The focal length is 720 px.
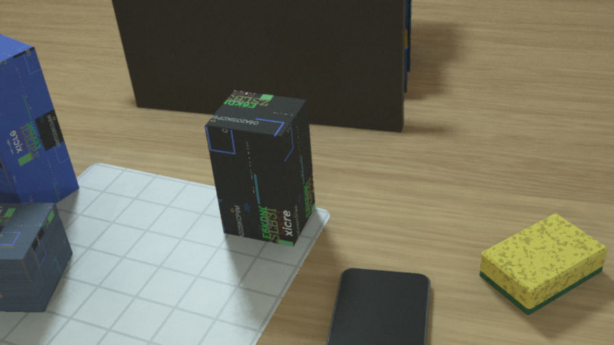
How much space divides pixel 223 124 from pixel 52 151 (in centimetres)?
21.4

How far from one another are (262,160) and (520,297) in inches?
9.51

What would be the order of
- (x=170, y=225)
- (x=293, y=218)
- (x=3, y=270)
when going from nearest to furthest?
1. (x=3, y=270)
2. (x=293, y=218)
3. (x=170, y=225)

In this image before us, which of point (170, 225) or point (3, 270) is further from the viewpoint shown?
point (170, 225)

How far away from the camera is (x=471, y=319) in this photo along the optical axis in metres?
0.584

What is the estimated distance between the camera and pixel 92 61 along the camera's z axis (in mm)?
2679

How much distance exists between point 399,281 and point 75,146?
0.430 meters

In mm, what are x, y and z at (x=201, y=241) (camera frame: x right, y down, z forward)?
(-100, 66, 684)

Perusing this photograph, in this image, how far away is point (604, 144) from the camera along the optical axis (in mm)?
2039

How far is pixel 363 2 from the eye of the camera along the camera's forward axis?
6.354ft

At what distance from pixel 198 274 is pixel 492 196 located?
0.974ft

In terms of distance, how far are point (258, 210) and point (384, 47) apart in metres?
1.421

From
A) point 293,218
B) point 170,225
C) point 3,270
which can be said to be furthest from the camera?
point 170,225

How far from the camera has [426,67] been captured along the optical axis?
97.37 inches

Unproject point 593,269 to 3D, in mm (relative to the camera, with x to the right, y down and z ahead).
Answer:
(242, 82, 606)

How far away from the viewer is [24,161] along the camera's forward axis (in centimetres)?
69.9

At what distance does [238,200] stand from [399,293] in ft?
0.555

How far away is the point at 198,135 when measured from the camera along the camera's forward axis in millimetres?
2220

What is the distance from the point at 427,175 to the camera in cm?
197.5

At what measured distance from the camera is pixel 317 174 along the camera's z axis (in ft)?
2.488

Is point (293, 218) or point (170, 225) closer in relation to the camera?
point (293, 218)

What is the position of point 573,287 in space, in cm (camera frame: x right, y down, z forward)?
(22.3, 9.6, 60.1)
